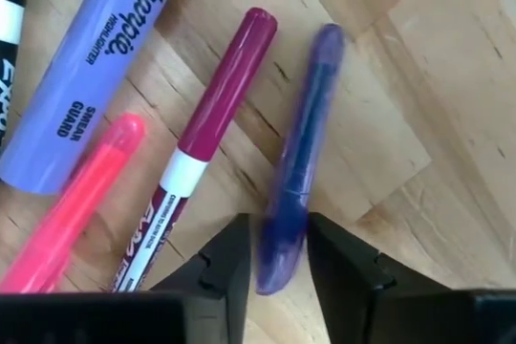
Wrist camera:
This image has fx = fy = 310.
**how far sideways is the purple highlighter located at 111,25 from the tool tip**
4.6 cm left

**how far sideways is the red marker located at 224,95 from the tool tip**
1.9 cm left

